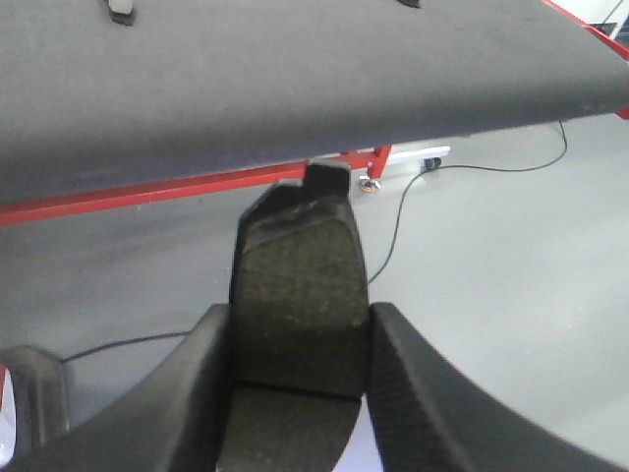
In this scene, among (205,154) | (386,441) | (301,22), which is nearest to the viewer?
(386,441)

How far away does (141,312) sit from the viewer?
4.327 ft

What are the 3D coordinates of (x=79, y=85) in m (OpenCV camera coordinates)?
(-0.257, -0.150, 0.563)

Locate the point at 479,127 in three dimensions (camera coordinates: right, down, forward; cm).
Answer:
(26.2, -12.9, 71.7)

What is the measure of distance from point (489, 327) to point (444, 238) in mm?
369

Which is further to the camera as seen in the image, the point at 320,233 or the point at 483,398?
the point at 320,233

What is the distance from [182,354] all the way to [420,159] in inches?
79.24

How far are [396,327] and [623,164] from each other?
8.630 feet

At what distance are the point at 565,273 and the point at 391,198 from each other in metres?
0.647

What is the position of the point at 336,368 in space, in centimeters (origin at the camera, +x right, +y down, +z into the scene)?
(0.8, 3.7, 11.6)

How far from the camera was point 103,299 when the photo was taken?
132.9 centimetres

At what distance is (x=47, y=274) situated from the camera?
1.359m

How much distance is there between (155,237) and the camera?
151.2 cm

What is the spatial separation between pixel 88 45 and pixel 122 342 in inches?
33.62

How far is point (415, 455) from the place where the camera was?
0.076m

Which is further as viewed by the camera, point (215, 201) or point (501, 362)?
point (215, 201)

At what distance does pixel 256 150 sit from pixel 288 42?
0.203 m

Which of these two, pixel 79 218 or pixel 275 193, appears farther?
pixel 79 218

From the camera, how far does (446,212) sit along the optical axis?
182.4 cm

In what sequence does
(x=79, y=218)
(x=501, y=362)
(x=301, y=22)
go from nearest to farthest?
(x=301, y=22) < (x=501, y=362) < (x=79, y=218)

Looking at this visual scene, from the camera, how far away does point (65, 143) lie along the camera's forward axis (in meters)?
0.519

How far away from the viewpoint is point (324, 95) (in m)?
0.634

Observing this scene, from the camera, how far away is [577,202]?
1.994m
